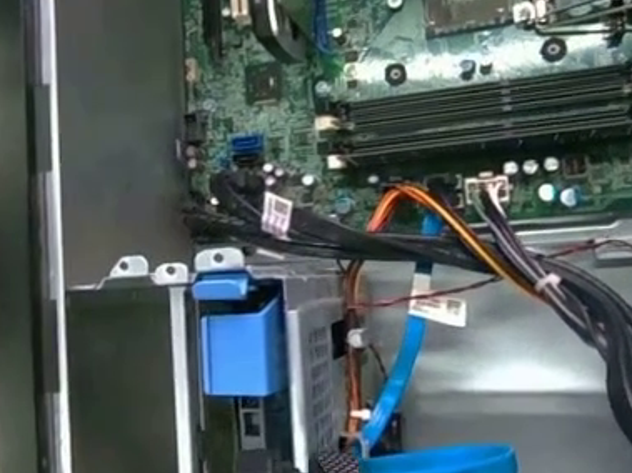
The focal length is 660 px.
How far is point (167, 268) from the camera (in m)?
0.225
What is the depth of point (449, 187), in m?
0.313
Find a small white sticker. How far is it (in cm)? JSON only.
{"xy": [275, 207], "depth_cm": 28.5}
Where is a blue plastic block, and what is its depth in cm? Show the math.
Position in the image: (242, 332)
Endpoints: (234, 273), (245, 396)
Span in pixels = √((245 - 234)² + (396 - 273)²) = 123 px
Physical span ≈ 4.0 cm
Distance = focal length × physical span / span in pixels = 660 × 4.0 / 123 = 21.5 cm
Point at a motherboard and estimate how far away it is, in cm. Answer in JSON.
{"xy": [427, 2], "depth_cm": 33.7}
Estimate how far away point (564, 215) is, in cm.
31.0
